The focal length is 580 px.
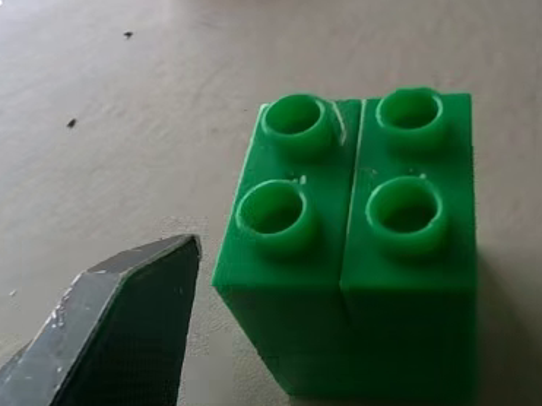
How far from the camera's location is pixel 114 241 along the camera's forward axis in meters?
0.139

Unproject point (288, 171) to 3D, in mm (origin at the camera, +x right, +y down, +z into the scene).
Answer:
(3, -5, 89)

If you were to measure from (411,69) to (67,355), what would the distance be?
0.115 m

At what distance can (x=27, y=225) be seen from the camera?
0.498 feet

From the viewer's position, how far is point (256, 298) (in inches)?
3.11

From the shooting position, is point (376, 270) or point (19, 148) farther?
point (19, 148)

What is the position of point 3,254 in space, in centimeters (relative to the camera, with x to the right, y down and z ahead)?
(-6.4, 1.3, 14.7)

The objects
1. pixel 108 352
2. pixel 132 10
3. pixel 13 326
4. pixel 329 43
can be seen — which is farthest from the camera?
pixel 132 10

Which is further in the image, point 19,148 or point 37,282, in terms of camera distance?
point 19,148

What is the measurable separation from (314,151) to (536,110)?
0.070 m

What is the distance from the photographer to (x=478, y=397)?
0.090m

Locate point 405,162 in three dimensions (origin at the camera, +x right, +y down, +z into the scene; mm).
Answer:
(20, -6, 83)

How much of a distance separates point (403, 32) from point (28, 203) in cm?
11.0

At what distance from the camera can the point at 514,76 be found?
0.451 feet

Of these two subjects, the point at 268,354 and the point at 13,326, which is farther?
the point at 13,326

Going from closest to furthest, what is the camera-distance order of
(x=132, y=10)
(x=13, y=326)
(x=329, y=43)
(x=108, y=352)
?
(x=108, y=352), (x=13, y=326), (x=329, y=43), (x=132, y=10)

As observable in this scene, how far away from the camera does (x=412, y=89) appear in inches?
3.42

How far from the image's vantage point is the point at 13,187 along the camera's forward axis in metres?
0.164

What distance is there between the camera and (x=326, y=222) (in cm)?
8.0

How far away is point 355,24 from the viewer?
0.169 meters

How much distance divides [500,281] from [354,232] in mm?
41
